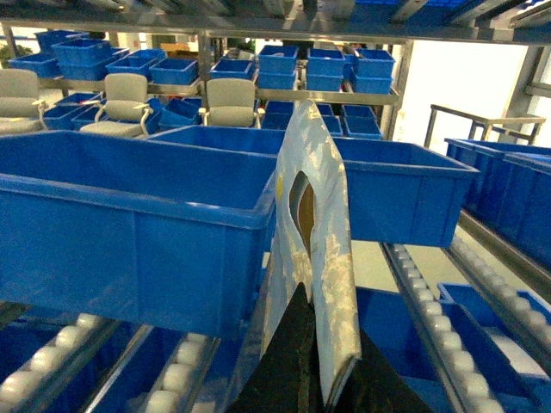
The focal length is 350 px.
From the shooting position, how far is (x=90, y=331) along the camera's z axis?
0.431 metres

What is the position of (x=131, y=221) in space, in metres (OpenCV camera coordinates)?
(-0.165, 0.009, 0.373)

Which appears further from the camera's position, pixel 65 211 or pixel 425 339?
pixel 425 339

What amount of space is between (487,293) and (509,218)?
217mm

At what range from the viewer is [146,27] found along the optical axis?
3.342 ft

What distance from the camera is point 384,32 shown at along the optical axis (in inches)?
36.00

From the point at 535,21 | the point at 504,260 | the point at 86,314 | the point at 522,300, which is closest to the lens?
the point at 86,314

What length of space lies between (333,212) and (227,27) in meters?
0.997

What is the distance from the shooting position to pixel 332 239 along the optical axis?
7.9cm

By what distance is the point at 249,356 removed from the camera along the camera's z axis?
36.5cm

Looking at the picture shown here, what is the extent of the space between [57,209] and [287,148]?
345mm

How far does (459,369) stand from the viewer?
39.5 centimetres

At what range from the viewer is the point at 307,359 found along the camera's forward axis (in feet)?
0.227

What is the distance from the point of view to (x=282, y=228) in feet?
0.438

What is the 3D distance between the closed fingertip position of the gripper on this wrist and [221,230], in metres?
0.276

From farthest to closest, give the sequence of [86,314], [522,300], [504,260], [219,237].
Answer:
[504,260] > [522,300] > [86,314] > [219,237]

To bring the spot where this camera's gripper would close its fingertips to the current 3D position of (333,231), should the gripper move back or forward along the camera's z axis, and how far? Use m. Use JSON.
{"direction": "back", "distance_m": 0.020}

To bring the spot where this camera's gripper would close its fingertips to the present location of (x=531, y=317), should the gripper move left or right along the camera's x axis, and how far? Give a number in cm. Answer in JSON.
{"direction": "right", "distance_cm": 36.0}

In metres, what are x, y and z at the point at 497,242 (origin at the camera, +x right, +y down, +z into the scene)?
(0.459, 0.063, 0.738)

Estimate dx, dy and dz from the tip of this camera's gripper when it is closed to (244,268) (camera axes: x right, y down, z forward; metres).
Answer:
(-0.052, 0.038, 0.281)

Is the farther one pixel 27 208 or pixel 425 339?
pixel 425 339

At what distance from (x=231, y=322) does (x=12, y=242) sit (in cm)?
27.5

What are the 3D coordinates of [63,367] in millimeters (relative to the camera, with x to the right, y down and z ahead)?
(-247, 174, 383)

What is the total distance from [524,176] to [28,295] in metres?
0.868

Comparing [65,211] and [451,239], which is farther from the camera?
[451,239]

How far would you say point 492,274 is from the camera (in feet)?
2.100

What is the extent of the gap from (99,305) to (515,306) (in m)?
0.609
